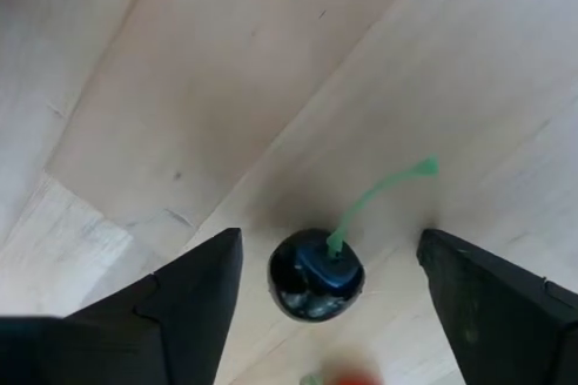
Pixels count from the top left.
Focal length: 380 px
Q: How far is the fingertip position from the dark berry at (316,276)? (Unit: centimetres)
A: Estimated at 1.1 cm.
